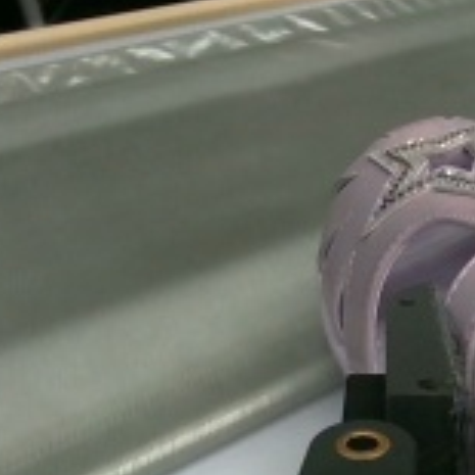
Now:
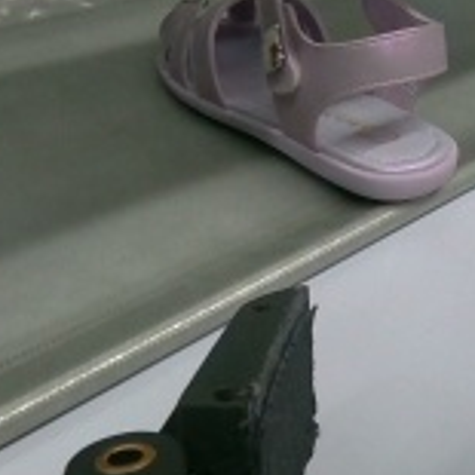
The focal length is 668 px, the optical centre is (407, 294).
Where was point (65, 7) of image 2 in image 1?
[108, 74]
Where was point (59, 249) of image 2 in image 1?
[9, 364]
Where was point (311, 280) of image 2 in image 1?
[280, 422]
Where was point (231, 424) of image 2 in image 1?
on the gripper
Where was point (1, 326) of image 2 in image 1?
out of view
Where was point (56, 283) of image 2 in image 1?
out of view
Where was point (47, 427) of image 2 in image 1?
out of view
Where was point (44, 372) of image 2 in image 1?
out of view
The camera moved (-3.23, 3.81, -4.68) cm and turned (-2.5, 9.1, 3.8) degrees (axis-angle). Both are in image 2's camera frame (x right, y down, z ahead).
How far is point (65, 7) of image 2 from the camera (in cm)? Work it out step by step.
In image 1: (108, 74)
Lens distortion: small
Without the rotation = (108, 74) rotated by (2.5, -9.1, -3.8) degrees = (-54, 45)
Parallax in x = -54 − 65 = -119 px
Pixels from centre = -54 − 407 = -461 px
Depth = (focal length × move right − pixels from centre × move ahead) / parallax = (668 × (-3.23) − (-461) × (-4.68)) / (-119) = (-2157.64 − 2157.48) / (-119) = -4315.12 / (-119) = 36.3 cm
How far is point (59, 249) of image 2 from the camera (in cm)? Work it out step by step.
In image 1: (9, 364)
Lens distortion: small
Without the rotation = (9, 364) rotated by (2.5, -9.1, -3.8) degrees = (-143, 374)
Parallax in x = -143 − 59 = -202 px
Pixels from centre = -143 − 407 = -550 px
Depth = (focal length × move right − pixels from centre × move ahead) / parallax = (668 × (-3.23) − (-550) × (-4.68)) / (-202) = (-2157.64 − 2574) / (-202) = -4731.64 / (-202) = 23.4 cm
